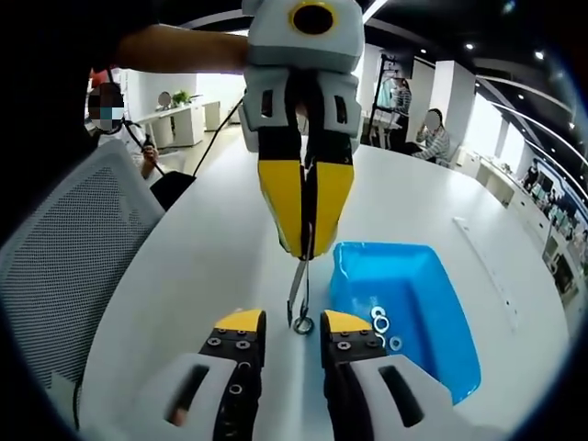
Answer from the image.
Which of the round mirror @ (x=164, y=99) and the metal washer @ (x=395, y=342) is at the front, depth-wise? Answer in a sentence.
I'd say the metal washer.
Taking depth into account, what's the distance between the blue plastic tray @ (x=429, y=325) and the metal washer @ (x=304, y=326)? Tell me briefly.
Looks like 13.5 centimetres.
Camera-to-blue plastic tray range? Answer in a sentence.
That's 14.9 centimetres.
